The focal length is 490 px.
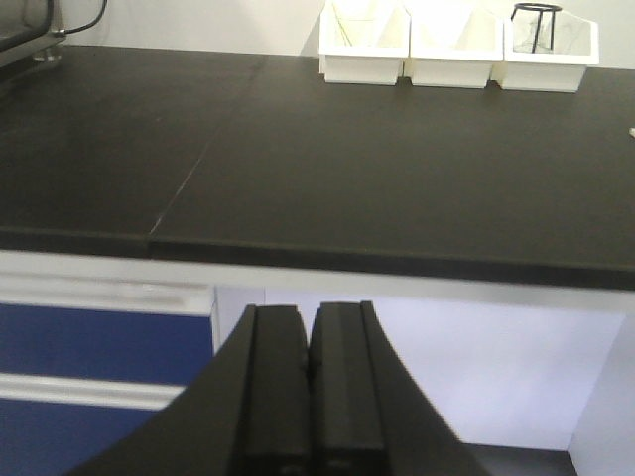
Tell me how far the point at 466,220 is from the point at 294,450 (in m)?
0.434

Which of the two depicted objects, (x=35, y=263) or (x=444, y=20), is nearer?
(x=35, y=263)

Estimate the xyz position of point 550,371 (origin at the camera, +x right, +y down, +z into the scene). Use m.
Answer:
(0.453, 0.291, 0.929)

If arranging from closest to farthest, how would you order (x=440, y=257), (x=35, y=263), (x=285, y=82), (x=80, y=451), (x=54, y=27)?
1. (x=440, y=257)
2. (x=35, y=263)
3. (x=80, y=451)
4. (x=285, y=82)
5. (x=54, y=27)

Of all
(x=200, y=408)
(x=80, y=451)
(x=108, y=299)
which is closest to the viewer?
(x=200, y=408)

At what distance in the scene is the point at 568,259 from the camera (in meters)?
0.429

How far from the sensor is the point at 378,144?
64.2 centimetres

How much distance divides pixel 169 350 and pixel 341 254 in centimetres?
24.1

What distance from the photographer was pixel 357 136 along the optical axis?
2.183ft

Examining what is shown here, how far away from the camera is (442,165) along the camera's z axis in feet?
1.941

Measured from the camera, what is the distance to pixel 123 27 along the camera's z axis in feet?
3.593

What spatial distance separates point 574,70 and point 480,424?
27.90 inches

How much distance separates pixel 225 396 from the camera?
0.277 ft

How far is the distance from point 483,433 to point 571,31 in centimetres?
81.7

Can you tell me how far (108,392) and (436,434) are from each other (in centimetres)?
59.2

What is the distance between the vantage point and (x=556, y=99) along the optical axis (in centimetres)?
83.8

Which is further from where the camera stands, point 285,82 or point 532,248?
point 285,82

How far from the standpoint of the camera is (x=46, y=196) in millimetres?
502

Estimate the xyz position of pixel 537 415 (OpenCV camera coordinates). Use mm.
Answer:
(457, 398, 990)

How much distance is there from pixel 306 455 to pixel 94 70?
38.45 inches

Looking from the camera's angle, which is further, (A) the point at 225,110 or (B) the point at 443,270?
(A) the point at 225,110

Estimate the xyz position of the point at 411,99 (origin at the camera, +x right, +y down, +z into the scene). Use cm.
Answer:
(16.9, -19.5, 81.3)

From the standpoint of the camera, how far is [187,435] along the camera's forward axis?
7.2 centimetres
